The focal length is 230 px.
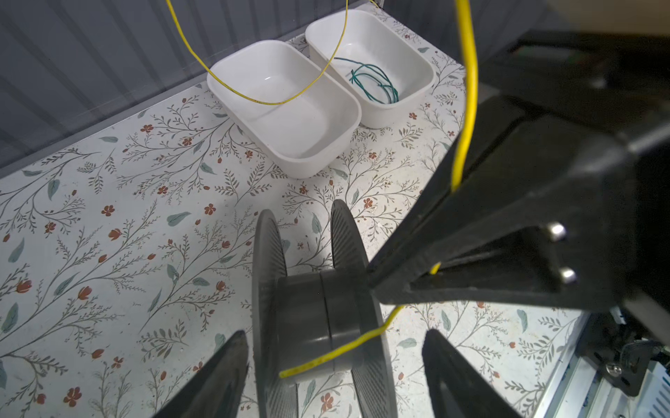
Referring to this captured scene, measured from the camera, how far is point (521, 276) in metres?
0.089

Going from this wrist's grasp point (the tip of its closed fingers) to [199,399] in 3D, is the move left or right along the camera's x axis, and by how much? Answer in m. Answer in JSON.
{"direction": "left", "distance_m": 0.035}

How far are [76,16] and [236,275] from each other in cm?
40.9

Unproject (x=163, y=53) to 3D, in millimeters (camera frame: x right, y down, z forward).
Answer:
(-313, -266, 428)

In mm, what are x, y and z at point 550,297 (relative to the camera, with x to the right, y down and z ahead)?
(75, 29, 82)

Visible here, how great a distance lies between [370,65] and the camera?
1.654ft

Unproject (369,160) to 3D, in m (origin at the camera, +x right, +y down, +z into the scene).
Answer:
(0.061, -0.080, 0.414)

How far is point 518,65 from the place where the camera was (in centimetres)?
8.1

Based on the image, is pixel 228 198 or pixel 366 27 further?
pixel 366 27

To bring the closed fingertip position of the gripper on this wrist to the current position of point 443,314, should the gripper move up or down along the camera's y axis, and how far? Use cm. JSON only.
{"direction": "down", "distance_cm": 8.2}

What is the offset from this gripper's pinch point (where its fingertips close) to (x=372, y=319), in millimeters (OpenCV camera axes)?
(23, 11, 47)

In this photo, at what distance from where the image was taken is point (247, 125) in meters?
0.342

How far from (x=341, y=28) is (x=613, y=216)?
1.859ft

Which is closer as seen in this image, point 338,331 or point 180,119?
point 338,331

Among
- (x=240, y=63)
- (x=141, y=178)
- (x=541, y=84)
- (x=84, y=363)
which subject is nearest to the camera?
(x=541, y=84)

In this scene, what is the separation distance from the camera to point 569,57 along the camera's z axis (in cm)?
7.0

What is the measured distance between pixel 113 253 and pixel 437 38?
0.794 metres

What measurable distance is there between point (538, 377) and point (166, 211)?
0.546 meters

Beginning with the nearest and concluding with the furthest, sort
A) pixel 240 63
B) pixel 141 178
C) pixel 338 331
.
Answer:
pixel 338 331 → pixel 141 178 → pixel 240 63

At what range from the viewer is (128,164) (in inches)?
14.76

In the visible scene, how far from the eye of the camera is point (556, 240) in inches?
2.82

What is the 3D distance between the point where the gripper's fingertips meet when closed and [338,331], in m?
0.068

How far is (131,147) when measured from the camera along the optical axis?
1.269 feet

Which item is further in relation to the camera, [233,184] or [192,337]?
[233,184]

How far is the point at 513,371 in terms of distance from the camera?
0.976 feet

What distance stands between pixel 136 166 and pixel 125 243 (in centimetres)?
12.1

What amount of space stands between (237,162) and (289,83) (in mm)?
192
